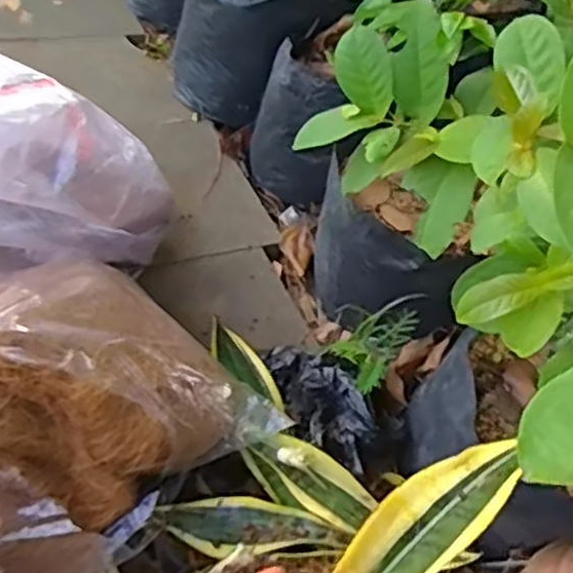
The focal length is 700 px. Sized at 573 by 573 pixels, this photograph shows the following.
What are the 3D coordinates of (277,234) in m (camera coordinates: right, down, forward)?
(-0.014, -0.076, 1.011)

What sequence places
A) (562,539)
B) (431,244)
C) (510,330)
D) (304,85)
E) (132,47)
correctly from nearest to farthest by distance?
(510,330) < (431,244) < (562,539) < (304,85) < (132,47)

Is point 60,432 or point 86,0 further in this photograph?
point 86,0

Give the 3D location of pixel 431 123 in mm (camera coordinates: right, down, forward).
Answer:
(114, -130, 557)

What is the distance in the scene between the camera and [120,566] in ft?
2.116

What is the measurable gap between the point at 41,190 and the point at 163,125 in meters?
0.404

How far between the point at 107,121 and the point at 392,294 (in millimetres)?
395

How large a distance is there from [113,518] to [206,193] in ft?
1.777

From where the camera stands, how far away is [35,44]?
1235mm

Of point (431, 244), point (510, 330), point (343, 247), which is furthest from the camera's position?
point (343, 247)

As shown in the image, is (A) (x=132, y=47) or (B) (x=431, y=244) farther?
(A) (x=132, y=47)

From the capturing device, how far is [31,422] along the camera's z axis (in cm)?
58.8

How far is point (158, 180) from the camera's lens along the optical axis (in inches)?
33.67

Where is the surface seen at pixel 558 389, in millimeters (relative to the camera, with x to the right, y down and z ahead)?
(118, 44, 328)

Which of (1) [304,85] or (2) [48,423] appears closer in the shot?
(2) [48,423]

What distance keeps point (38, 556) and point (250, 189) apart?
0.635 meters

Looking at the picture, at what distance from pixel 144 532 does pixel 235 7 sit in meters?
0.760

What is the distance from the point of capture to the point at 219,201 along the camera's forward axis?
103.8 cm

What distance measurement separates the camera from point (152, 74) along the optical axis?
4.211 ft

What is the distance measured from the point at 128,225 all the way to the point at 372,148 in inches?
14.39

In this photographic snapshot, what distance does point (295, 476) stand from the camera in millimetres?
720

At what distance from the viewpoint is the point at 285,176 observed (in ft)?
3.492

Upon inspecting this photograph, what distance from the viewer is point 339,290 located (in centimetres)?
88.5
